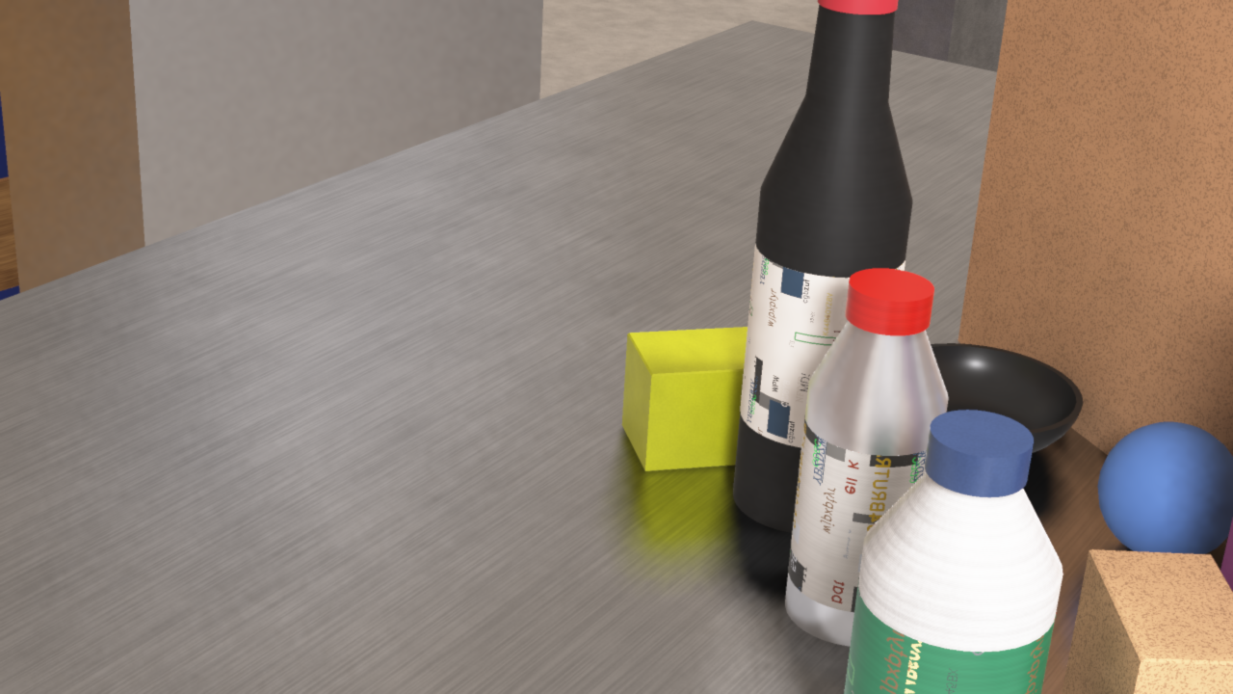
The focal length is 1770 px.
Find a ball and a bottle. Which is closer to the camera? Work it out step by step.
Ball: at (1167, 490), depth ~ 69.5 cm
Bottle: at (958, 573), depth ~ 51.1 cm
Comparison: 51.1 < 69.5
Answer: bottle
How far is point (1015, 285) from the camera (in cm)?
86.2
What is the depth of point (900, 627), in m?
0.521
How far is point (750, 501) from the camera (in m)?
0.738
